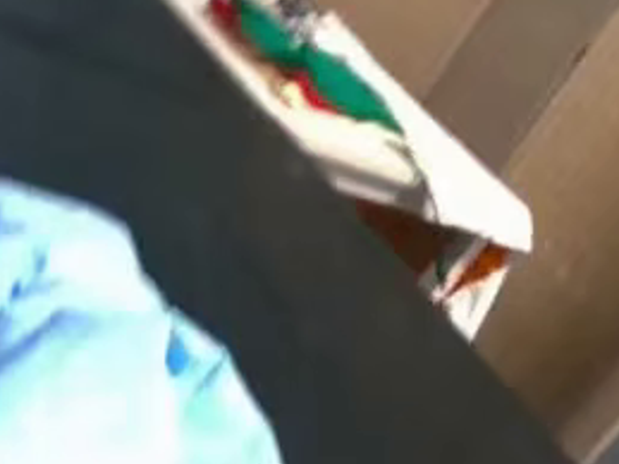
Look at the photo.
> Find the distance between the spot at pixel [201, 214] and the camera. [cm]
The depth is 54.8 centimeters.
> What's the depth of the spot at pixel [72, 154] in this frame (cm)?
That's 51.7 centimeters.
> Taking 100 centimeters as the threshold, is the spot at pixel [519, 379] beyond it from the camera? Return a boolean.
True
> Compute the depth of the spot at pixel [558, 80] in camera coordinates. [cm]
Roughly 181.2 centimeters from the viewpoint.
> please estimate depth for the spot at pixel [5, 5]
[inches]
26.3 inches, roughly.
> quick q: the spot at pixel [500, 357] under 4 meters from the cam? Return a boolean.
True
